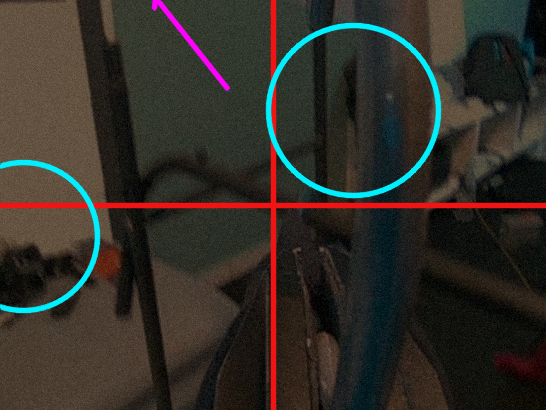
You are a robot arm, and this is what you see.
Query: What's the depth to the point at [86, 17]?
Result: 120.1 cm
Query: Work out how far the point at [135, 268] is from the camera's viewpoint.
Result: 57.8 cm
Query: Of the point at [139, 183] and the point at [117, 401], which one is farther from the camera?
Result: the point at [117, 401]
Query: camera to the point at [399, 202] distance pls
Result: 5.7 cm
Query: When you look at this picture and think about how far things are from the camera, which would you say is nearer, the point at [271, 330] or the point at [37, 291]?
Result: the point at [271, 330]
